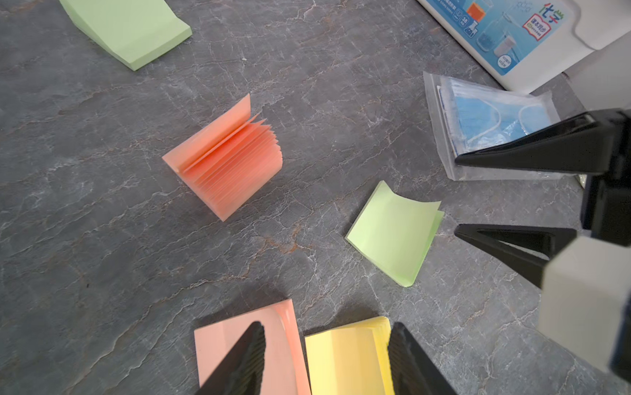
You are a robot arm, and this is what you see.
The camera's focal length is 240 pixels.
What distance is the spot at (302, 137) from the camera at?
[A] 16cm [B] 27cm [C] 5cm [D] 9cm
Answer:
[B] 27cm
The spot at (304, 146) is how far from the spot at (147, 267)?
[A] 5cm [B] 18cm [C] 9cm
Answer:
[B] 18cm
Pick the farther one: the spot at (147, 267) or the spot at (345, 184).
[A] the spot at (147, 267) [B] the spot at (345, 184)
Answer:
[B] the spot at (345, 184)
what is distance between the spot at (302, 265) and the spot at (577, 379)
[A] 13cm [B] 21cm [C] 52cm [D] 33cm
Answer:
[D] 33cm
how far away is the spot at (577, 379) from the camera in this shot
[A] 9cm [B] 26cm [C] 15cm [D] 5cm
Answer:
[B] 26cm
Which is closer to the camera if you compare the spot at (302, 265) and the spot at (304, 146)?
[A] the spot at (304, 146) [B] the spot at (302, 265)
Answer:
[B] the spot at (302, 265)
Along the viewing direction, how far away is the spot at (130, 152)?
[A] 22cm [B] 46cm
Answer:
[A] 22cm
